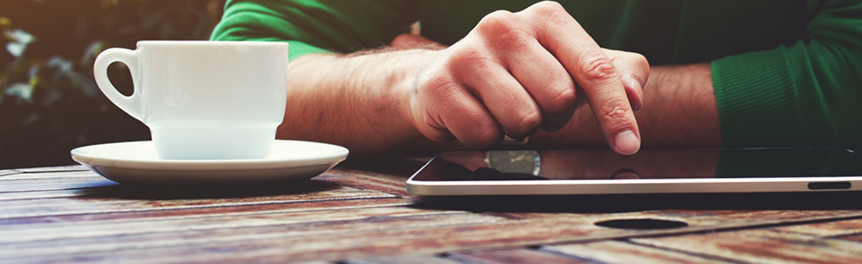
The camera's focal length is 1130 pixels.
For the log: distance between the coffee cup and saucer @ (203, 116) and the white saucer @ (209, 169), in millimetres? 51
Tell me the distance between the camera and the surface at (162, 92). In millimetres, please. 607
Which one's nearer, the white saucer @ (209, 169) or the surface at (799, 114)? white saucer @ (209, 169)
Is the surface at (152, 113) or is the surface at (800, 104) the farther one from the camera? surface at (800, 104)
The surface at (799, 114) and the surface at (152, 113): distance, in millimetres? 449
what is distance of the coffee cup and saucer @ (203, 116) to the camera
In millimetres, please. 609
